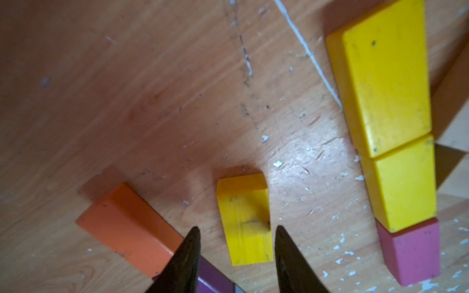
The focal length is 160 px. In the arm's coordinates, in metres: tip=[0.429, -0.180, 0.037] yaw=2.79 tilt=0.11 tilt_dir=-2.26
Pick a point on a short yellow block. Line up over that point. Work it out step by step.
Short yellow block: at (244, 220)
Going straight down, the gripper lands at: (237, 230)
Error right in the image ≈ 0.005 m
Error up in the image ≈ 0.008 m
Image right, in the arm's axes = (cos(yaw), sin(yaw)) = (cos(2.79), sin(2.79)) = (-0.939, 0.344)
Image up, in the arm's axes = (-sin(yaw), cos(yaw)) = (-0.344, -0.939)
Move = error right · image right + error up · image up = 0.005 · (-0.939, 0.344) + 0.008 · (-0.344, -0.939) = (-0.007, -0.006) m
Goal = tip + move = (0.429, -0.180) + (-0.007, -0.006) = (0.422, -0.186) m
Length of the move = √((-0.007)² + (-0.006)²) = 0.009 m
Lined up already (within 0.02 m)? 0.009 < 0.02, so yes
